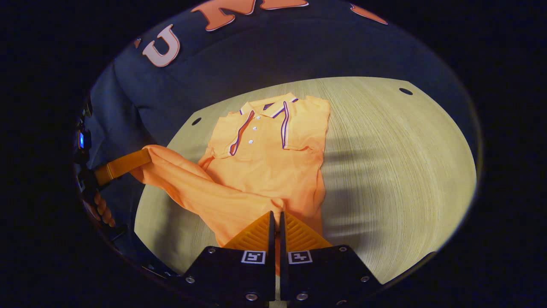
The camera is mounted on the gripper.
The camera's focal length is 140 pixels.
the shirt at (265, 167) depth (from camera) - 22 centimetres
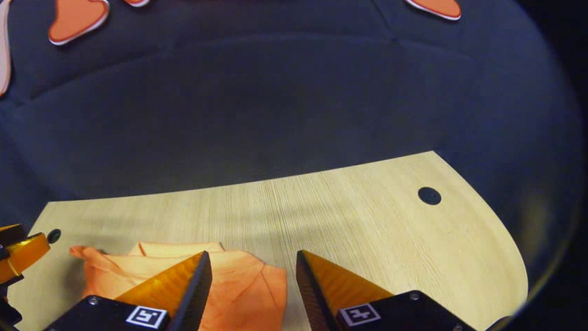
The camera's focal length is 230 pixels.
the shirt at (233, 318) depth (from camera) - 20 centimetres
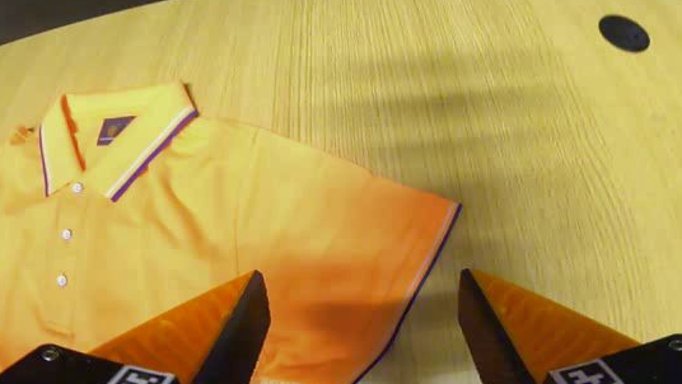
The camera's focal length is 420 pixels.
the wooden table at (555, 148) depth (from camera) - 25 centimetres
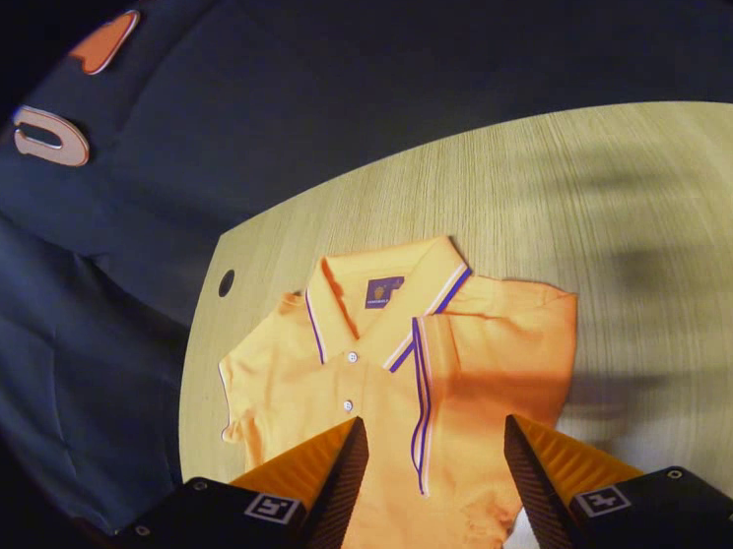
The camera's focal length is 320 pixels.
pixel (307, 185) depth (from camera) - 43 centimetres
